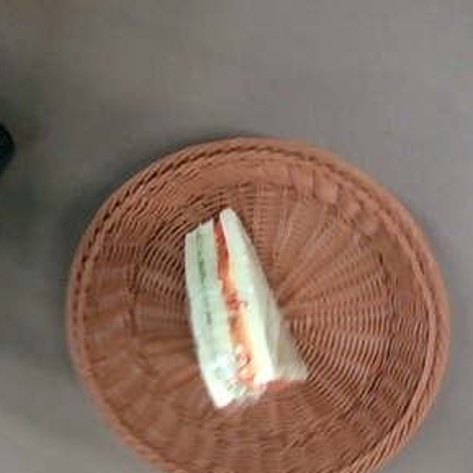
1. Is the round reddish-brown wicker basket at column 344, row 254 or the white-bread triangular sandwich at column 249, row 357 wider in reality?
The round reddish-brown wicker basket.
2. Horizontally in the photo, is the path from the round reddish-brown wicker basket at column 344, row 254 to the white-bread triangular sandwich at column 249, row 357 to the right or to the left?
Left.
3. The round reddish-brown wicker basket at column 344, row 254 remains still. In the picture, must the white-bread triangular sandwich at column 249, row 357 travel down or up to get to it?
Up.
